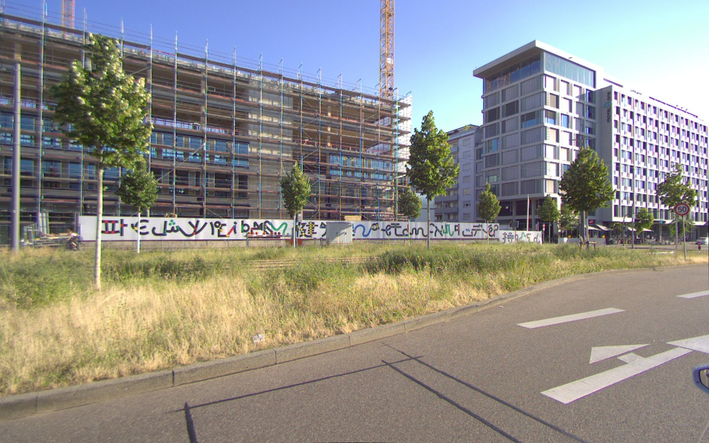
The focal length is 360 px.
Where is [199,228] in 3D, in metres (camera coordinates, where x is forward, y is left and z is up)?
(35.64, 15.41, -0.42)

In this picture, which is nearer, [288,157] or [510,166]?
[288,157]

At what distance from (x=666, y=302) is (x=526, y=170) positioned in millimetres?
67986

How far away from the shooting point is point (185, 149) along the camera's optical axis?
41135 millimetres

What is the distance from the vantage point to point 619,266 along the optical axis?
43.5ft

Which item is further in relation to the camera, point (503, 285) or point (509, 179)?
point (509, 179)

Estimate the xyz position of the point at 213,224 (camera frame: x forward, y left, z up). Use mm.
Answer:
(36228, 14339, 8)

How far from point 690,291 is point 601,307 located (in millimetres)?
3977

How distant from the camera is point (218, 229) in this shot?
36.4 metres

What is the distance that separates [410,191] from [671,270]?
1945cm

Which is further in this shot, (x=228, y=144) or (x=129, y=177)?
(x=228, y=144)

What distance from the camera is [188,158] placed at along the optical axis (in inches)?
1633

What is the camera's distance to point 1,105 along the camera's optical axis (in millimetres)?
32800

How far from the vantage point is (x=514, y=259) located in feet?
35.3

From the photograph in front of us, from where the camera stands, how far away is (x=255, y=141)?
4532cm

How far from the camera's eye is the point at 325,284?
23.7ft

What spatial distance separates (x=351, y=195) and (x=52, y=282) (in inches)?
1834

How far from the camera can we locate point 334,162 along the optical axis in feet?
160

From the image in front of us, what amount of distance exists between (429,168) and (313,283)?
260 inches

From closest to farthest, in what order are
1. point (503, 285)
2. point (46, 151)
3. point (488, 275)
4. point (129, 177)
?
point (503, 285), point (488, 275), point (129, 177), point (46, 151)

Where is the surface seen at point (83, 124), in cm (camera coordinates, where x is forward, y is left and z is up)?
(767, 577, 203)

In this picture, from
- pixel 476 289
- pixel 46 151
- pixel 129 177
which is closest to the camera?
pixel 476 289

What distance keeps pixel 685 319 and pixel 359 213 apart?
40.2 meters
